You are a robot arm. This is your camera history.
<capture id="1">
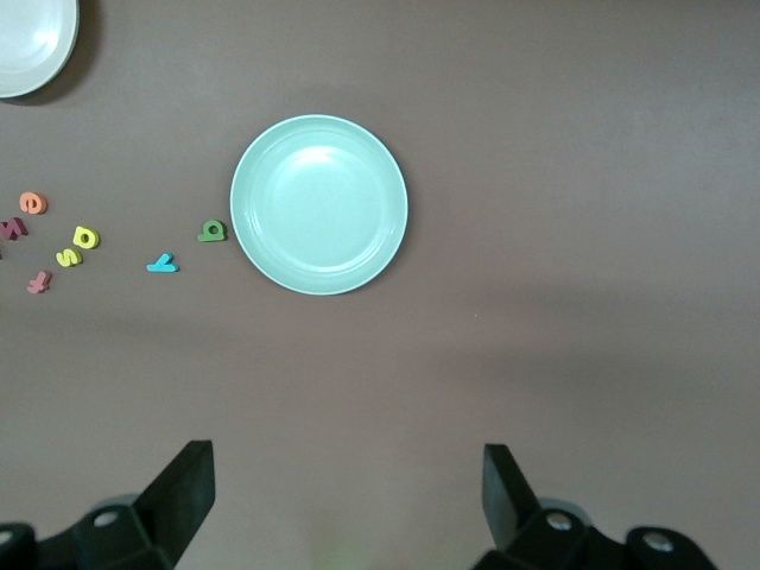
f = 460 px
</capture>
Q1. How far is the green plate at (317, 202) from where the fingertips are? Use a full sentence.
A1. The distance separating the green plate at (317, 202) from the fingertips is 40.7 cm.

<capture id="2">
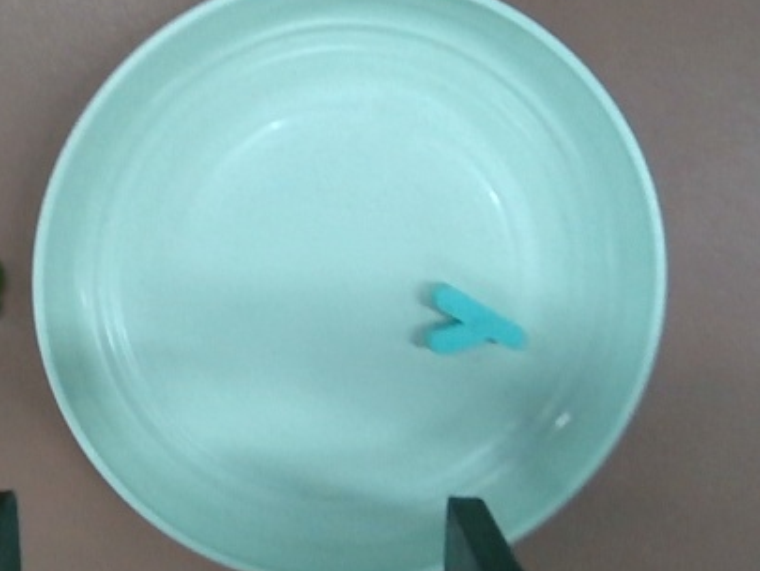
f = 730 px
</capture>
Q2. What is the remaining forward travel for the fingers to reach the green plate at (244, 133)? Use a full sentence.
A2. Measured along the approach axis, the fingertips are short of the green plate at (244, 133) by 8.9 cm.

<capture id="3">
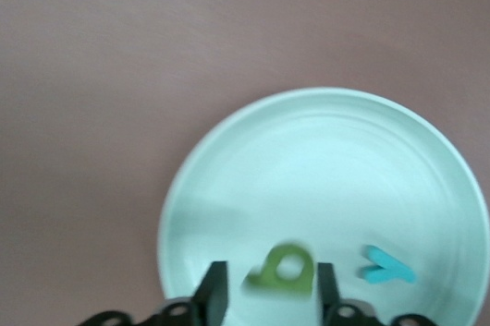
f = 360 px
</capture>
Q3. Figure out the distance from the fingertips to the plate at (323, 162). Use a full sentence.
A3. Measured from the fingertips, the plate at (323, 162) is 9.2 cm away.

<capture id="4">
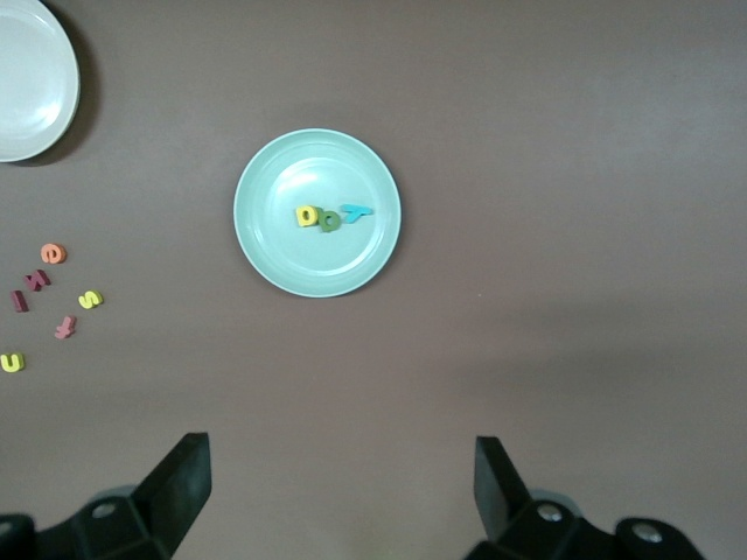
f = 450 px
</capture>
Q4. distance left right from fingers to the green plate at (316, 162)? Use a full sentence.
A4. Relative to the jaws, the side-to-side position of the green plate at (316, 162) is 5.8 cm to the left.

